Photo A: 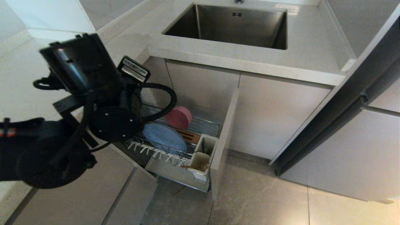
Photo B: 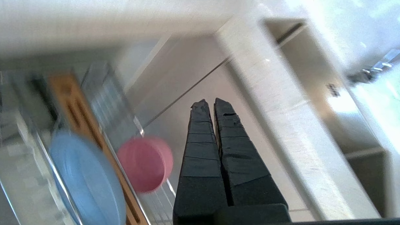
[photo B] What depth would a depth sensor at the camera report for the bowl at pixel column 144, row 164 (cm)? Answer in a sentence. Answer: It's 43.0 cm away.
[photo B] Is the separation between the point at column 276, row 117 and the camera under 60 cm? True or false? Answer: true
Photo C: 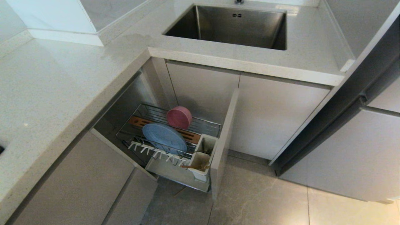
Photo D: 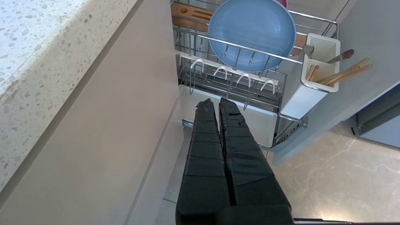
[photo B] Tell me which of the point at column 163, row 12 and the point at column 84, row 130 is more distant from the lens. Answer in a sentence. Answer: It's the point at column 84, row 130.
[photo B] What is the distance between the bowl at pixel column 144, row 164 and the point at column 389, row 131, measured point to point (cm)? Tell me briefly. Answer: approx 84.2 cm
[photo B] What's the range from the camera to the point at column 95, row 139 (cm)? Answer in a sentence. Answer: Its depth is about 41.9 cm.
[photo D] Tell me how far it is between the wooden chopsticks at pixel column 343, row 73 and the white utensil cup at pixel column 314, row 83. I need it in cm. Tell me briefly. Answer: Straight line: 5.4 cm.
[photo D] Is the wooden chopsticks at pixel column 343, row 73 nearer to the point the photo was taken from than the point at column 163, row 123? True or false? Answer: true
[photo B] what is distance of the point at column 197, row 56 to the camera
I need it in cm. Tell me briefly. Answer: Somewhere near 43.5 cm.
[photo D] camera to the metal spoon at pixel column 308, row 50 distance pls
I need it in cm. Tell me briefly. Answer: Looks like 49.1 cm.
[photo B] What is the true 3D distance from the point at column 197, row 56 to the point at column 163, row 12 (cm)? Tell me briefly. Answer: About 19.3 cm apart.
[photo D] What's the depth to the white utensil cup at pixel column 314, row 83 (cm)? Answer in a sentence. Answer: I'd say 44.5 cm.
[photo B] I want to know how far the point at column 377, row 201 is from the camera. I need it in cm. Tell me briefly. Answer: Somewhere near 50.1 cm.
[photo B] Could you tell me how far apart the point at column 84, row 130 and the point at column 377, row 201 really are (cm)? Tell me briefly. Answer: Looks like 67.3 cm.
